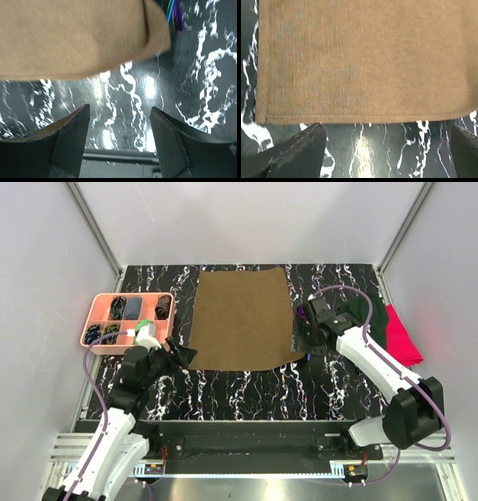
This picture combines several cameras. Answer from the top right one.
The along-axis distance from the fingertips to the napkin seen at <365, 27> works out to 21.0 cm.
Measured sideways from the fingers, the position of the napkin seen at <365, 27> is 3.6 cm to the left.
